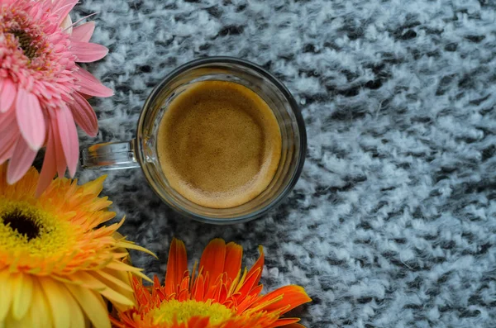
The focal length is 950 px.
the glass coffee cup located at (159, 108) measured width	67 millimetres.
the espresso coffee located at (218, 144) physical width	52 millimetres.
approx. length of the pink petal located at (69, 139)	25 millimetres.
